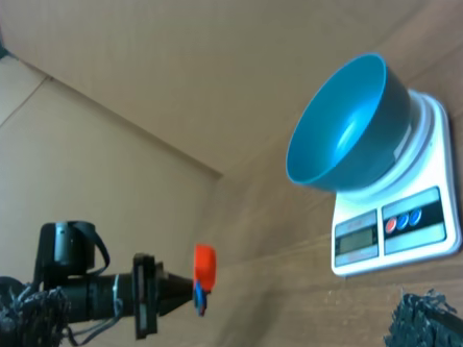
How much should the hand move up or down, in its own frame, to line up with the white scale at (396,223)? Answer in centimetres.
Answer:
10.5 down
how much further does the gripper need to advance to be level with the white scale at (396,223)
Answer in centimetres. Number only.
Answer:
22.4
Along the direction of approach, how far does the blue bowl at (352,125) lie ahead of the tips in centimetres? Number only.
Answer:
37.1
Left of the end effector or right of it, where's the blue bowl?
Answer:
right
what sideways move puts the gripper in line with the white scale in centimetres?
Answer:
16.4 to the right
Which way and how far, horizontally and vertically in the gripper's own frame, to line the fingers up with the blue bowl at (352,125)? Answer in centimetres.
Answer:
15.7 to the right and 4.2 down
